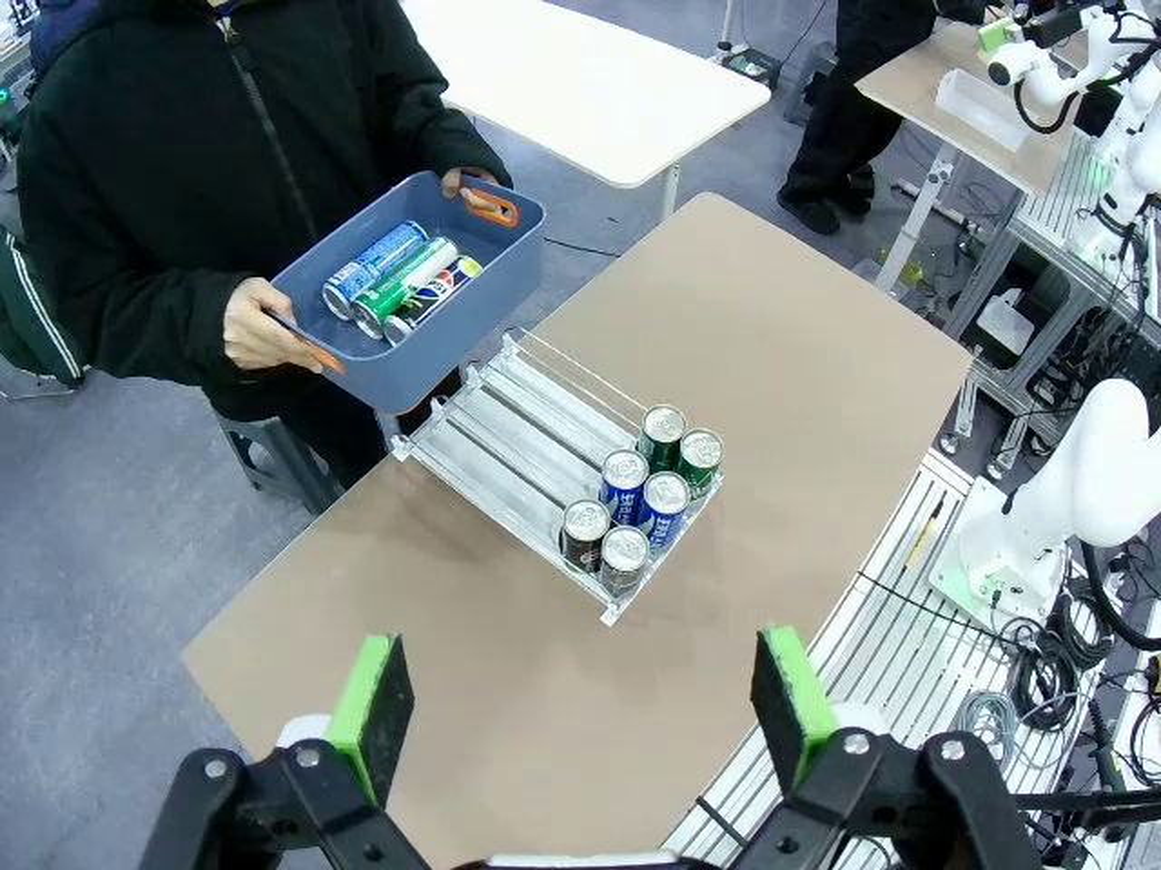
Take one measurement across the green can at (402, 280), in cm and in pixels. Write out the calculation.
True span ≈ 13.6 cm
Edge pixels: (359, 327), (442, 238)
Span in pixels = √((442 − 359)² + (327 − 238)²) = 122 px
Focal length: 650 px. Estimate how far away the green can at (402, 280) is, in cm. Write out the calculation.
Distance = focal length × true span / span in pixels = 650 × 13.6 / 122 = 72.5 cm
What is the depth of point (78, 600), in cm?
156.2
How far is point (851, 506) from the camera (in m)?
0.860
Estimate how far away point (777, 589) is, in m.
0.799
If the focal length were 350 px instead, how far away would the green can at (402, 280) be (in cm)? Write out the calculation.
Distance = focal length × true span / span in pixels = 350 × 13.6 / 122 = 39.0 cm
